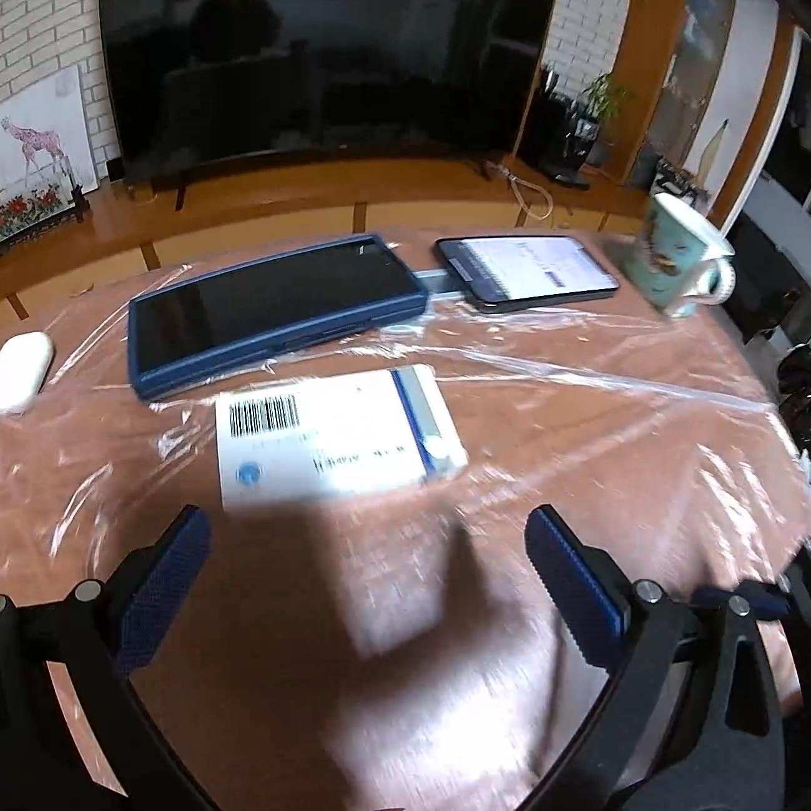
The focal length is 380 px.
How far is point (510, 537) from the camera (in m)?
0.146
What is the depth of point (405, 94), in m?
0.818
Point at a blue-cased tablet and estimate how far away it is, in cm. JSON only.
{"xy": [276, 311], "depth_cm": 17.9}
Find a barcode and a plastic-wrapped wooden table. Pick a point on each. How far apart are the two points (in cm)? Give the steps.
Barcode: pixel (265, 417), depth: about 14.9 cm
Plastic-wrapped wooden table: pixel (587, 436), depth: about 17.6 cm
Offset across the image: about 15.6 cm
Depth offset = 17.6 - 14.9 = 2.7 cm
Straight-line distance = sqrt(offset across the image^2 + depth offset^2) = sqrt(15.6^2 + 2.7^2) = 15.8 cm
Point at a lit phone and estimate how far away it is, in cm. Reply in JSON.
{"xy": [526, 270], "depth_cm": 23.4}
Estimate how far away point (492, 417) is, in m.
0.177
